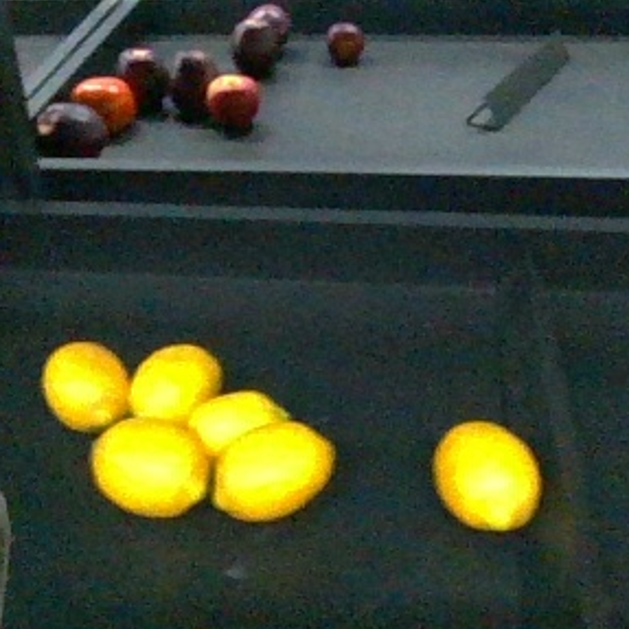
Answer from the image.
[INFO] the single lemon physical width: 7.5cm.
[INFO] the single lemon observed depth: 59.0cm.
